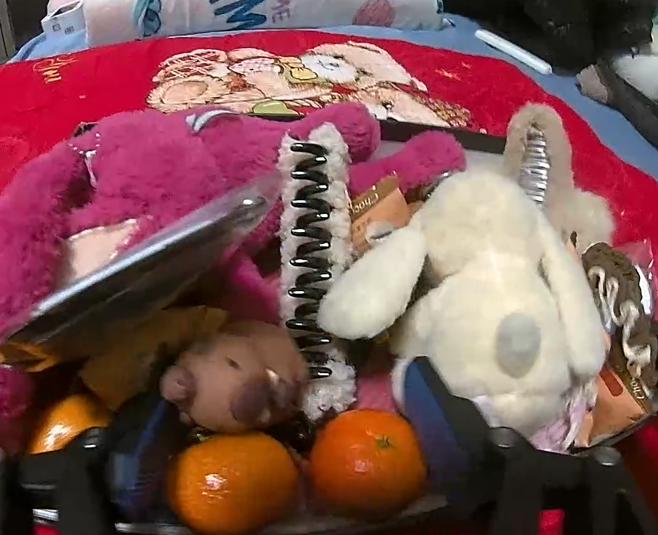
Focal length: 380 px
> From pixel (573, 120), how far is pixel (412, 362) in cm? Reply in plain English.
As the crow flies, pixel (573, 120) to pixel (412, 362) is 42.8 cm.
> From pixel (79, 167), how far is the white plush rabbit at (496, 294) in cm? Reply in plain English.
As the crow flies, pixel (79, 167) to the white plush rabbit at (496, 294) is 14.7 cm.
> From pixel (506, 371), how far is pixel (101, 198) in cm? Reply in plain English.
As the crow flies, pixel (506, 371) to pixel (101, 198) is 13.9 cm.
> From pixel (17, 144), how far is pixel (113, 34) in cm? Reply in plain English.
As the crow flies, pixel (17, 144) to pixel (113, 34) is 27.1 cm.
> Depth to the white plush rabbit at (496, 294), please. Use cm. Reply in plain English.
The z-distance from the camera to the white plush rabbit at (496, 294) is 11.2 cm.
> What's the range from the camera to pixel (79, 167) in cm? Reply in plain English.
The depth of pixel (79, 167) is 11.0 cm.
